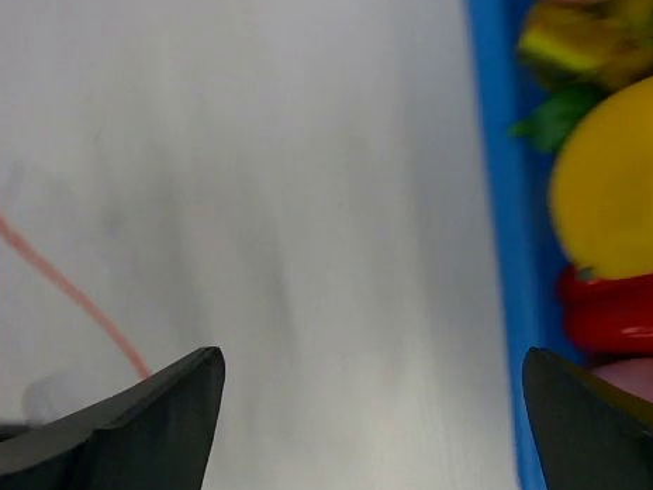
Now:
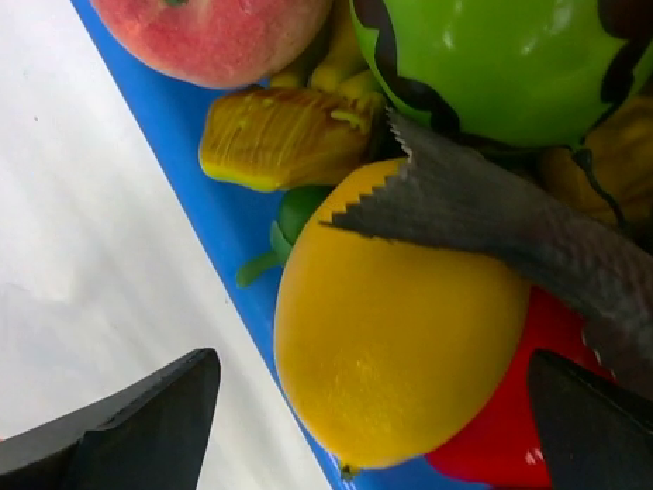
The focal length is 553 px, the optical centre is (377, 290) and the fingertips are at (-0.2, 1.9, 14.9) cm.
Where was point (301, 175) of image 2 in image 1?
[607, 67]
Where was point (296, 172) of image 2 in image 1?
[608, 63]
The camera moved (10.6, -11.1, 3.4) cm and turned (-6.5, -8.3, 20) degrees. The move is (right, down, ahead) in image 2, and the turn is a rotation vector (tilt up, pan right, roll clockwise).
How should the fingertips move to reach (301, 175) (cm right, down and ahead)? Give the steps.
In image 1: (607, 67)
Lens distortion: small
Without the rotation = (607, 67) rotated by (6.5, 8.3, -20) degrees = (608, -118)
Shift in x = 608 - 301 = 307 px
Pixels from centre = 608 - 377 = 231 px
Depth = (focal length · move right - pixels from centre · move ahead) / shift = (553 · 10.6 - 231 · 3.4) / 307 = (5861.8 - 785.4) / 307 = 5076.4 / 307 = 16.5 cm
Right of the camera = (x - centre x) · depth / focal length = (301 - 377) · 16.5 / 553 = -2.3 cm
Down from the camera = (y - centre y) · depth / focal length = (175 - 290) · 16.5 / 553 = -3.4 cm
From the fingertips = (right, down, depth) - fingertips = (-2.3, -3.4, 16.5) - (-0.2, 1.9, 14.9) = (-2.1, -5.3, 1.6) cm
Between the fingers? no
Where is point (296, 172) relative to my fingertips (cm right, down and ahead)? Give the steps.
In image 1: (608, 63)
Lens distortion: small
Without the rotation = (608, 63) rotated by (6.5, 8.3, -20) degrees = (607, -123)
Shift in x = 607 - 296 = 311 px
Pixels from centre = 607 - 377 = 230 px
Depth = (focal length · move right - pixels from centre · move ahead) / shift = (553 · 10.6 - 230 · 3.4) / 311 = (5861.8 - 782) / 311 = 5079.8 / 311 = 16.3 cm
Right of the camera = (x - centre x) · depth / focal length = (296 - 377) · 16.3 / 553 = -2.4 cm
Down from the camera = (y - centre y) · depth / focal length = (172 - 290) · 16.3 / 553 = -3.5 cm
From the fingertips = (right, down, depth) - fingertips = (-2.4, -3.5, 16.3) - (-0.2, 1.9, 14.9) = (-2.2, -5.4, 1.4) cm
Between the fingers? no
